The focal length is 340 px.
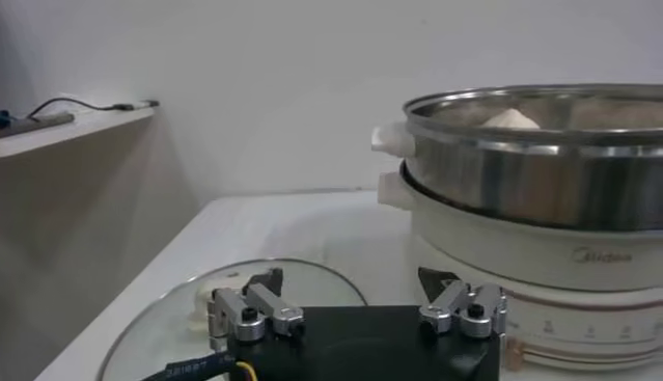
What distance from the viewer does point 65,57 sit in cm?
68.5

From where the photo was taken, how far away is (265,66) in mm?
666

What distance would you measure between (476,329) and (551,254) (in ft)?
0.499

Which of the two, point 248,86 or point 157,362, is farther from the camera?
point 248,86

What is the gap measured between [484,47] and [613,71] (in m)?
0.240

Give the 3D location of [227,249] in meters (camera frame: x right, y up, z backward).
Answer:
(-0.168, -0.096, -0.552)

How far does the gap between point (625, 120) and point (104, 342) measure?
642mm

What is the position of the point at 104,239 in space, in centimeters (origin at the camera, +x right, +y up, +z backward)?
(-54.9, -11.8, -82.0)

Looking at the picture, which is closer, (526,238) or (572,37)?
(526,238)

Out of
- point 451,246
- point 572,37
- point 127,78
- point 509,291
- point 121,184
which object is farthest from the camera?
point 121,184

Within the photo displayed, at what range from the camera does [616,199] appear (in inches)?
9.03

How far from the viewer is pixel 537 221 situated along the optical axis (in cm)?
25.3

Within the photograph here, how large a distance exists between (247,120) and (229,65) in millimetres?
110

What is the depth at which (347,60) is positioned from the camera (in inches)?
25.67

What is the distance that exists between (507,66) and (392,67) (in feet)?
0.702

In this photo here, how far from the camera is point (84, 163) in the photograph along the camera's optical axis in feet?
2.474

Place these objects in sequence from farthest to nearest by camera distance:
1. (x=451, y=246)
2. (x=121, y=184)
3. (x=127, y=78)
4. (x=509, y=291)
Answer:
(x=121, y=184)
(x=127, y=78)
(x=451, y=246)
(x=509, y=291)

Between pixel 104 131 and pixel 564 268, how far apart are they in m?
0.833

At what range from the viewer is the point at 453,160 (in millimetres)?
287

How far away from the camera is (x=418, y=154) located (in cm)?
33.8

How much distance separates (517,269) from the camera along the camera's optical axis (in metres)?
0.280

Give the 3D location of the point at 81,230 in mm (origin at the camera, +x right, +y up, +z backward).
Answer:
(-600, -97, -814)
